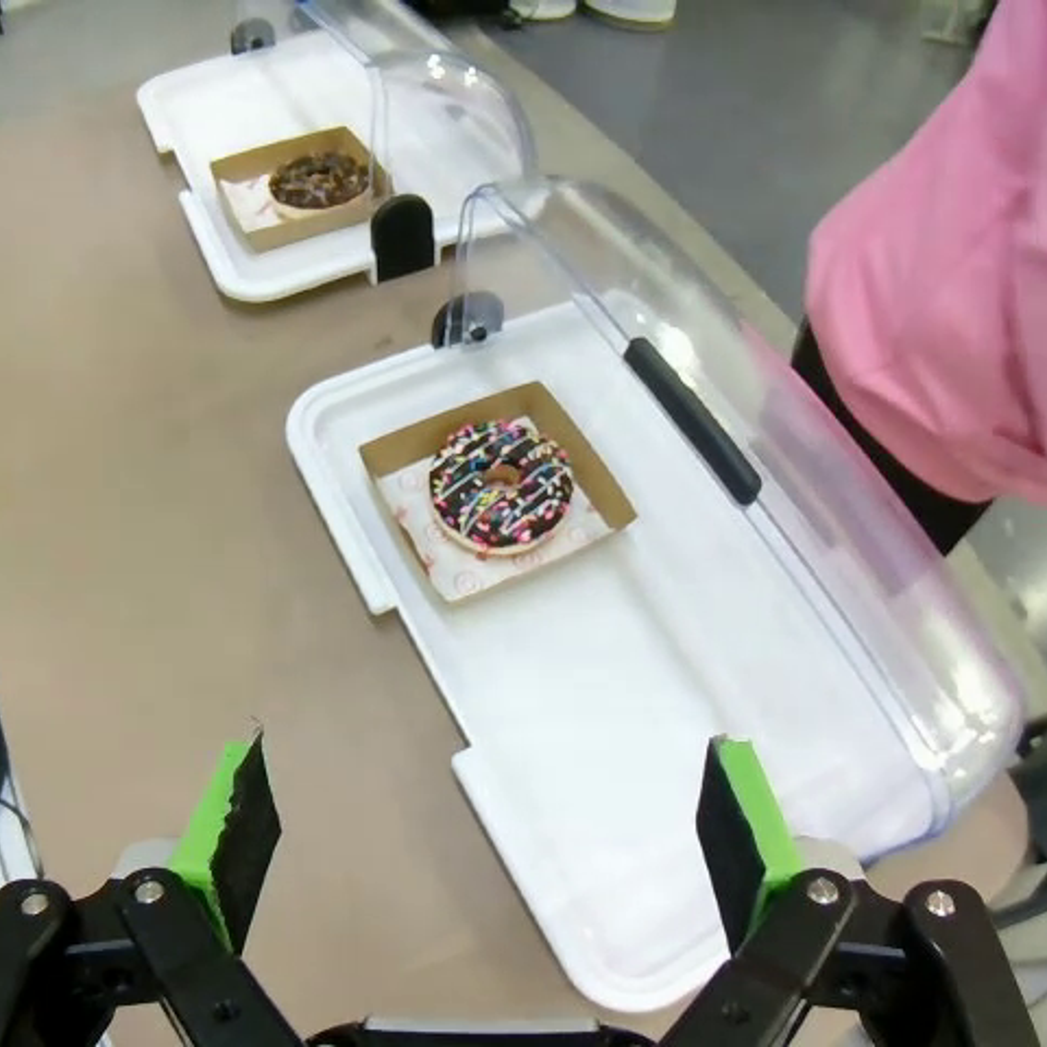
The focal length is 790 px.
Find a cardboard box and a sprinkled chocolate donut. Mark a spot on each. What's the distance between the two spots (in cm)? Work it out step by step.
Cardboard box: at (456, 572), depth ≈ 49.2 cm
Sprinkled chocolate donut: at (500, 478), depth ≈ 50.4 cm
Gap across the image ≈ 6.6 cm
Depth gap = 50.4 - 49.2 = 1.2 cm
Straight-line distance = sqrt(gap across the image^2 + depth gap^2) = sqrt(6.6^2 + 1.2^2) = 6.7 cm
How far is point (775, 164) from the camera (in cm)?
231.4
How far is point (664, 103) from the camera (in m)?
2.44
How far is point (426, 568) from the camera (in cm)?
48.9
